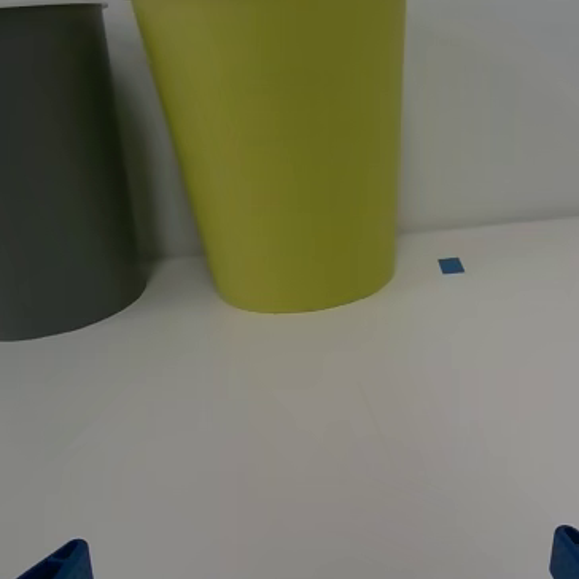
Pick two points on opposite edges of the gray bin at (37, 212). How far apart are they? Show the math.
Real span ~ 22.9 cm
Edge pixels: (9, 8), (50, 333)
Span in the image = sqrt((50 - 9)**2 + (333 - 8)**2) = 328 px
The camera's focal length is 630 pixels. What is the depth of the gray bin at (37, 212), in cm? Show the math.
Distance = focal length * real span / span in the image = 630 * 22.9 / 328 = 44.0 cm
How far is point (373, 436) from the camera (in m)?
0.337
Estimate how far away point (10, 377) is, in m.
0.446
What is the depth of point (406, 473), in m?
0.307
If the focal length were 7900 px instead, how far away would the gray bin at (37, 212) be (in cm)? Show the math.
Distance = focal length * real span / span in the image = 7900 * 22.9 / 328 = 551.6 cm
